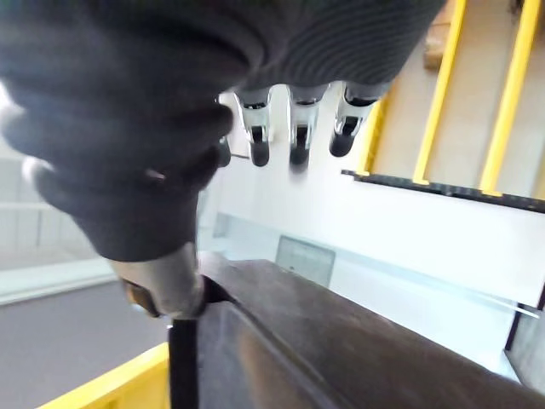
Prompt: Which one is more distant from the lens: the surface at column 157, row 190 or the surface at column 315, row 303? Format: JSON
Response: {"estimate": "surface at column 315, row 303"}

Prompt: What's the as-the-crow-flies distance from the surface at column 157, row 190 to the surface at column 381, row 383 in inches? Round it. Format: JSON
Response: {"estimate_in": 4}

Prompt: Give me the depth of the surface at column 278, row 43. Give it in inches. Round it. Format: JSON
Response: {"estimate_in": 2}

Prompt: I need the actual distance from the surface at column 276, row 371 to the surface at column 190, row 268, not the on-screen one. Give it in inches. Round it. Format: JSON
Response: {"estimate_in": 2}

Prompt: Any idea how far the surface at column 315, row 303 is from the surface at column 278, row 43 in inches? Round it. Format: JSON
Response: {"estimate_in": 4}

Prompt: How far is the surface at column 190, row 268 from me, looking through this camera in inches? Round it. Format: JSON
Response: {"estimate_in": 4}

